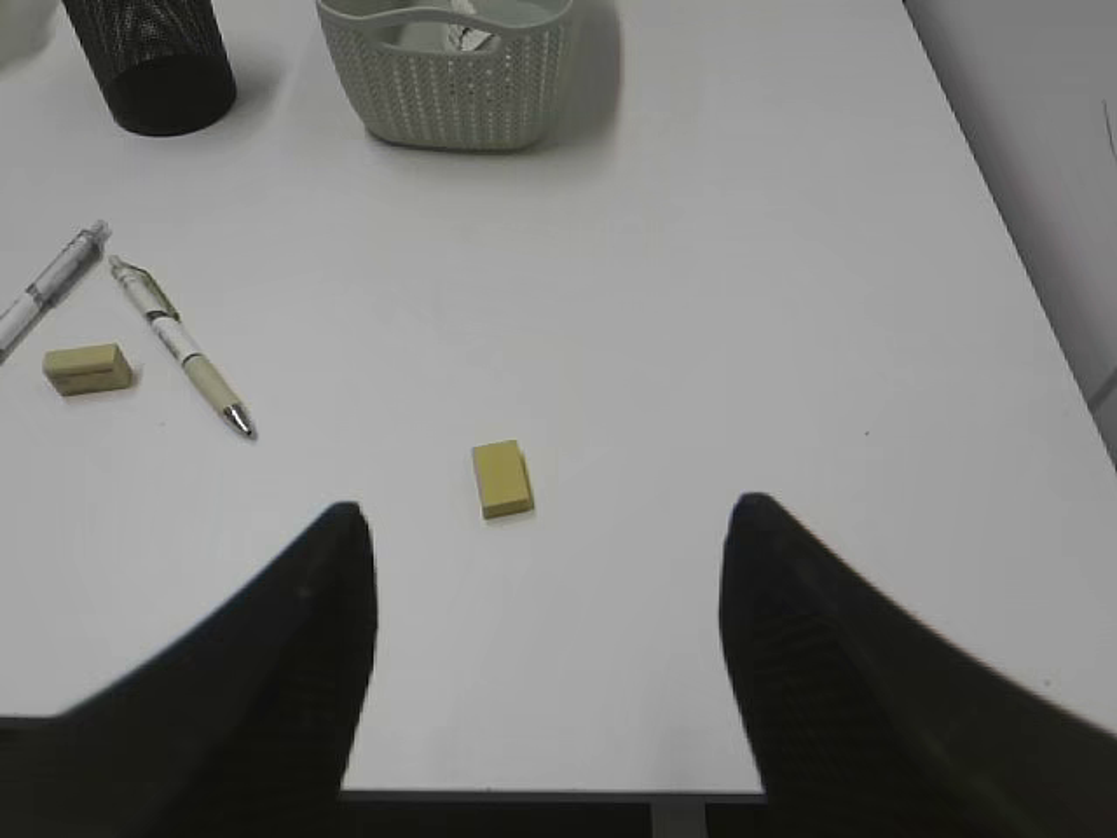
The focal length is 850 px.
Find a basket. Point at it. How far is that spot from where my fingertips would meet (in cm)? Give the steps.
Where the fingertips would meet: pixel (553, 566), depth: about 12.1 cm
Basket: pixel (463, 79), depth: about 47.7 cm
Ahead = object depth - fingertip depth = 47.7 - 12.1 = 35.6 cm
Right of the fingertips: about -5.4 cm
Down from the fingertips: about -19.5 cm
Total distance = sqrt(ahead^2 + right^2 + down^2) = sqrt(35.6^2 + (-5.4)^2 + (-19.5)^2) = 40.9 cm
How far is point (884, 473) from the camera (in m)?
0.39
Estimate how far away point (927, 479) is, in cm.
39.1
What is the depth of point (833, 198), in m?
0.51
